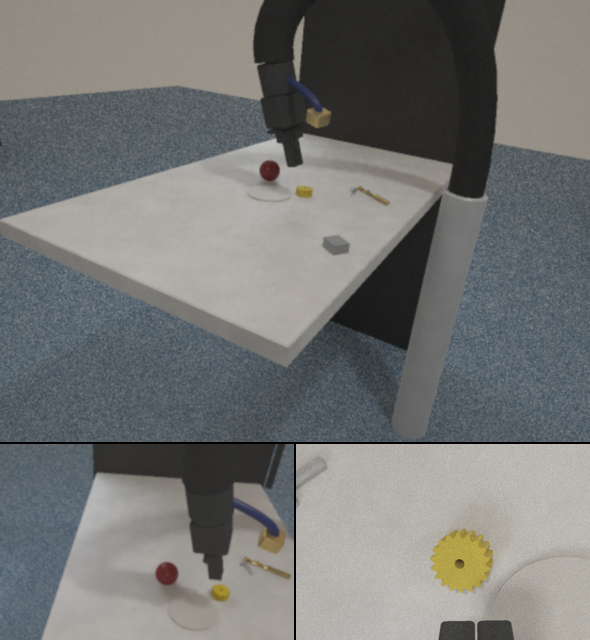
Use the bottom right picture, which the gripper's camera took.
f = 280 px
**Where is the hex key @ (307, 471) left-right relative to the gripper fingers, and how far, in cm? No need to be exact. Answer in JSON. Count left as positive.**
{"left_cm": 10}

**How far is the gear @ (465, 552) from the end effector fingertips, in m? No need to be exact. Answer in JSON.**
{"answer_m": 0.05}

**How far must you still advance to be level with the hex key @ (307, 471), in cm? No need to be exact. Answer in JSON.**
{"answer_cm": 9}

